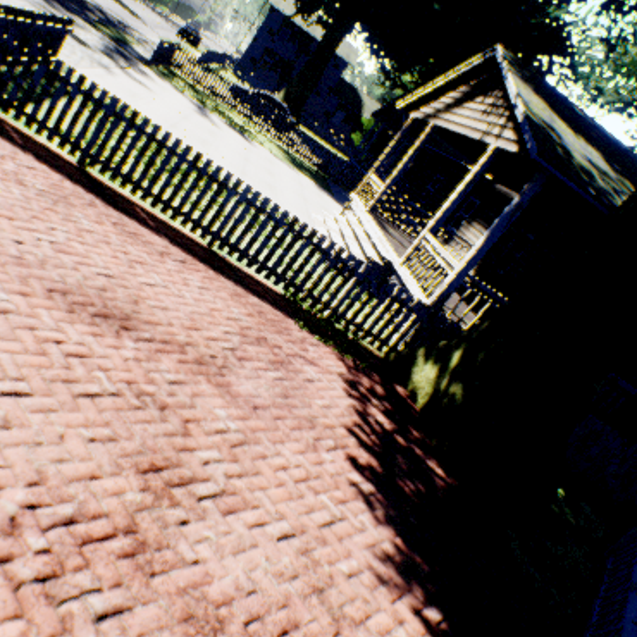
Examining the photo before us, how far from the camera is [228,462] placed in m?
5.14

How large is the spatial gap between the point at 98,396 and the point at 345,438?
3309 millimetres

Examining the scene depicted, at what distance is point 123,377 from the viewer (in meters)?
5.07

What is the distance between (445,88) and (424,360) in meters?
10.8

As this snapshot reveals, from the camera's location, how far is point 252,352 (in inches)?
285

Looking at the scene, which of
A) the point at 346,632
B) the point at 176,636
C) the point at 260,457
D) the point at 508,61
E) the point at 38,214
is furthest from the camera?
the point at 508,61

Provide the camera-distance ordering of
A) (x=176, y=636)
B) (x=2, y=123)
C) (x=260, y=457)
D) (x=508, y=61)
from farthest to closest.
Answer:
(x=508, y=61)
(x=2, y=123)
(x=260, y=457)
(x=176, y=636)

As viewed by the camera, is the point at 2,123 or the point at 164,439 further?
the point at 2,123

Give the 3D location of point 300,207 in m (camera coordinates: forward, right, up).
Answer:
(17.71, -0.62, 3.67)

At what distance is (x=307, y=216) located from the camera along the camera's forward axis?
17.2 meters

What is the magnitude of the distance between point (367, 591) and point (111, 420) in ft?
8.68

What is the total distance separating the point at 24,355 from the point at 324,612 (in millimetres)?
3153

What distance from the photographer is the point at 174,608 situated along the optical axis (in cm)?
364

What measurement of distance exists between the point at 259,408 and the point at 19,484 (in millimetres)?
2972

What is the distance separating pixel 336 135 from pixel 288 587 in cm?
5573

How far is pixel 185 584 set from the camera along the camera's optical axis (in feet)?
12.6

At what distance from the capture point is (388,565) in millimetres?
5538

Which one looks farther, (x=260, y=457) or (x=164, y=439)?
(x=260, y=457)

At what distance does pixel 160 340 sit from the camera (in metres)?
6.01

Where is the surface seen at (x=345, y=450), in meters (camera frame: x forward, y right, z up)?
(6.77, 0.29, -1.53)

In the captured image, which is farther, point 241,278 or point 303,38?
point 303,38

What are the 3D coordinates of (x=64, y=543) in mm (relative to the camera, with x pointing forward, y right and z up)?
(3458, -1597, -1392)

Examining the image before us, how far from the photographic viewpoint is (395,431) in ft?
26.8
